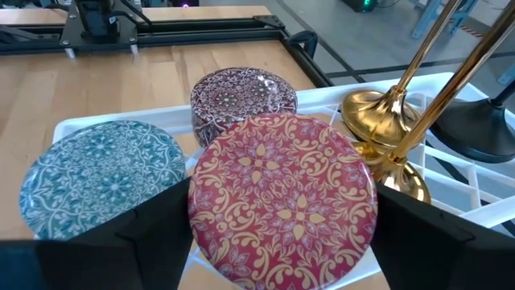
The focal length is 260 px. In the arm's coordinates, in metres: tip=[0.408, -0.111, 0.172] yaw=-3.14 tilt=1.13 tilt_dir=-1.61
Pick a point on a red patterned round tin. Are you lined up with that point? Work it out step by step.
Red patterned round tin: pixel (281, 197)
Where the gripper would land if lowered vertically: (281, 188)
Gap right in the image ≈ -0.004 m
Gap up in the image ≈ -0.018 m
Image right, in the arm's axes = (cos(yaw), sin(yaw)) = (cos(-3.14), sin(-3.14)) = (-1.000, -0.002)
Image up, in the arm's axes = (-sin(yaw), cos(yaw)) = (0.002, -1.000)
Move = gap right × image right + gap up × image up = -0.004 × (-1.000, -0.002) + (-0.018) × (0.002, -1.000) = (0.004, 0.018) m
New position = tip + move = (0.408, -0.111) + (0.004, 0.018) = (0.412, -0.093) m
Length of the move = √(0.004² + 0.018²) = 0.018 m
Lined up (within 0.02 m)? 0.018 < 0.02, so yes
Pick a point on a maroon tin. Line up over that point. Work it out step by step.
Maroon tin: pixel (241, 92)
Where the gripper would land if lowered vertically: (281, 188)
Gap right in the image ≈ -0.020 m
Gap up in the image ≈ 0.061 m
Image right, in the arm's axes = (cos(yaw), sin(yaw)) = (cos(-3.14), sin(-3.14)) = (-1.000, -0.002)
Image up, in the arm's axes = (-sin(yaw), cos(yaw)) = (0.002, -1.000)
Move = gap right × image right + gap up × image up = -0.020 × (-1.000, -0.002) + 0.061 × (0.002, -1.000) = (0.020, -0.061) m
New position = tip + move = (0.408, -0.111) + (0.020, -0.061) = (0.428, -0.172) m
Length of the move = √(0.020² + (-0.061)²) = 0.064 m
Lined up before moving (within 0.02 m)? 0.064 ≥ 0.02, so no
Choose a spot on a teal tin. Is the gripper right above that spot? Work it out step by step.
Teal tin: pixel (101, 174)
Where the gripper would land if lowered vertically: (281, 188)
Gap right in the image ≈ -0.072 m
Gap up in the image ≈ 0.000 m
Image right, in the arm's axes = (cos(yaw), sin(yaw)) = (cos(-3.14), sin(-3.14)) = (-1.000, -0.002)
Image up, in the arm's axes = (-sin(yaw), cos(yaw)) = (0.002, -1.000)
Move = gap right × image right + gap up × image up = -0.072 × (-1.000, -0.002) + 0.000 × (0.002, -1.000) = (0.072, 0.000) m
New position = tip + move = (0.408, -0.111) + (0.072, 0.000) = (0.480, -0.111) m
Length of the move = √(0.072² + 0.000²) = 0.072 m
Lined up (within 0.02 m)? 0.072 ≥ 0.02, so no
